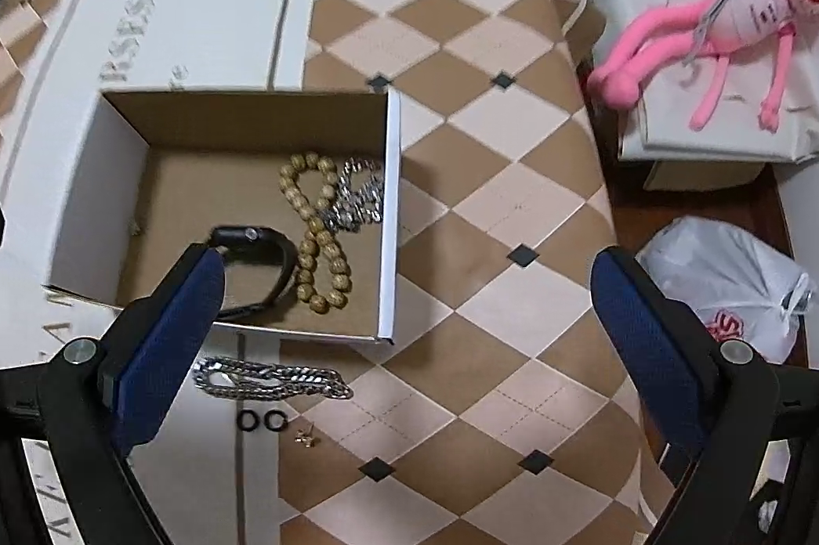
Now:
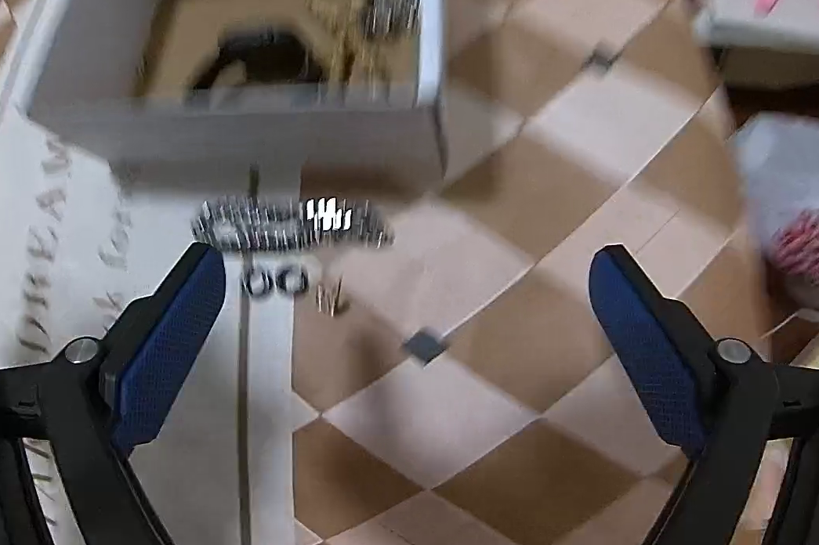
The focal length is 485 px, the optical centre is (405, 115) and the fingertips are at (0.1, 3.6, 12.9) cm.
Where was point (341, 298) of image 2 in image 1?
[313, 436]
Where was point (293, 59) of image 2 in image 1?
[273, 253]
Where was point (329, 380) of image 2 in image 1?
[307, 490]
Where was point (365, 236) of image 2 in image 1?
[330, 392]
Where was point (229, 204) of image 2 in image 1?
[222, 359]
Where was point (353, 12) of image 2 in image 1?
[322, 203]
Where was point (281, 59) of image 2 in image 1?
[263, 252]
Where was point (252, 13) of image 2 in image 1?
[234, 198]
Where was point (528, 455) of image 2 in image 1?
[454, 542]
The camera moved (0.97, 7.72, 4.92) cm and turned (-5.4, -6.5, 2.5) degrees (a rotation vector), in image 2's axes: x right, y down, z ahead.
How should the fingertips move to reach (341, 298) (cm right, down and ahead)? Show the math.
Same point in image 1: (313, 436)
Lens distortion: too large to triangulate
Depth ≈ 18.5 cm
Right of the camera ≈ -2.6 cm
Down from the camera ≈ 7.4 cm
From the fingertips = (right, down, depth) − fingertips = (-2.6, 7.4, 18.5) − (0.1, 3.6, 12.9) = (-2.7, 3.8, 5.6) cm
Would closing now pinch that exact spot? no
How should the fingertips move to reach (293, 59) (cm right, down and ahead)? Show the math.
Same point in image 1: (273, 253)
Lens distortion: small
Corrected for the turn = (273, 253) rotated by (5.4, 6.5, -2.5) degrees = (338, 206)
Parallax in y = 206 − 59 = 147 px
Pixels from centre = 206 − 115 = 91 px
Depth = (focal length × move down − pixels from centre × move ahead) / parallax = (485 × 7.72 − 91 × 4.92) / 147 = (3744.2 − 447.72) / 147 = 3296.48 / 147 = 22.4 cm
Right of the camera = (x − centre x) × depth / focal length = (293 − 405) × 22.4 / 485 = -5.2 cm
Down from the camera = (y − centre y) × depth / focal length = (59 − 115) × 22.4 / 485 = -2.6 cm
From the fingertips = (right, down, depth) − fingertips = (-5.2, -2.6, 22.4) − (0.1, 3.6, 12.9) = (-5.3, -6.2, 9.5) cm
Would closing now pinch that exact spot? no
